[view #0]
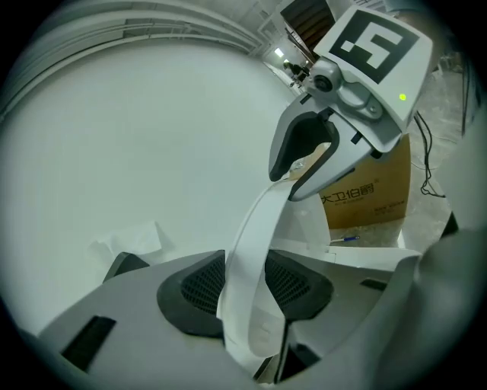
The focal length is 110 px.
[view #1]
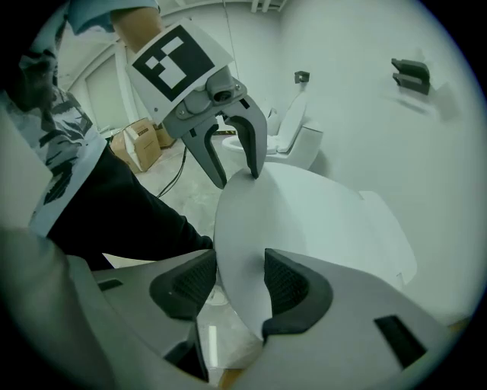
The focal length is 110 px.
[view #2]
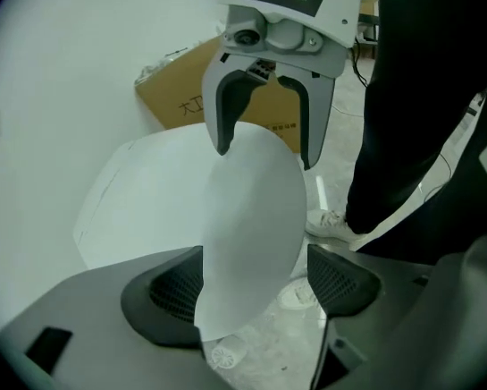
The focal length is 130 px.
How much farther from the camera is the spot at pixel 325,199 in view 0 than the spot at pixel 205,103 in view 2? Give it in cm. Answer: 55.3
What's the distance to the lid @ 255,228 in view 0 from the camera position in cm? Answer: 9.9
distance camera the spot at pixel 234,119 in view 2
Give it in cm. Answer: 13.8
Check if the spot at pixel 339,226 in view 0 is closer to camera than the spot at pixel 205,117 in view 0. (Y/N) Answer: N.
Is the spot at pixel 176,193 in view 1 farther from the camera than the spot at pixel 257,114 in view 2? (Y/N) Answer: Y.
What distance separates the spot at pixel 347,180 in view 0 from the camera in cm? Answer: 50.2
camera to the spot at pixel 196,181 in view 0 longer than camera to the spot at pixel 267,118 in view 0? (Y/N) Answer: N.
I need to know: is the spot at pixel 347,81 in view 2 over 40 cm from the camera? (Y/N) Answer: Y.
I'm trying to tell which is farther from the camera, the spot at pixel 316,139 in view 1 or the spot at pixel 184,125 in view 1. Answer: spot at pixel 316,139 in view 1
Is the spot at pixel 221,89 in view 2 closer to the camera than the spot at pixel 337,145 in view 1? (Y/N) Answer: Y.
